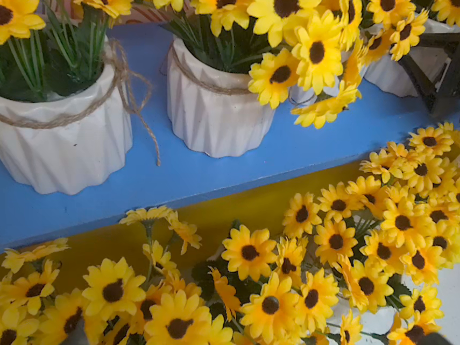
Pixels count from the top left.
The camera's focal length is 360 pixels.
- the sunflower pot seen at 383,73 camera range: 37.7 cm
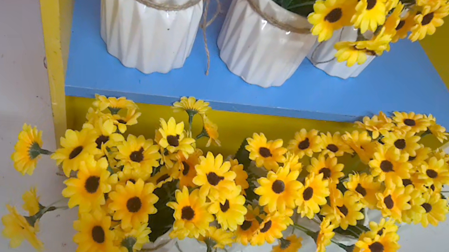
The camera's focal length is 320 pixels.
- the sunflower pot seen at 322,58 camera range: 35.8 cm
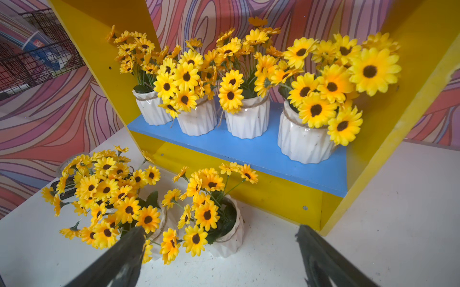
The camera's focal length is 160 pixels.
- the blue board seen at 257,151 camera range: 30.9 cm
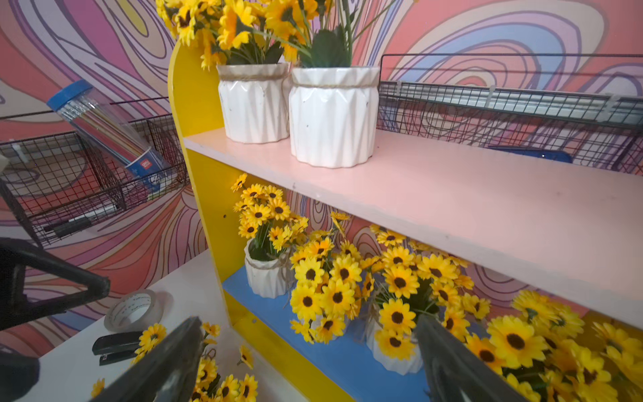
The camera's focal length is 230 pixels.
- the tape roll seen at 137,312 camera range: 53.8 cm
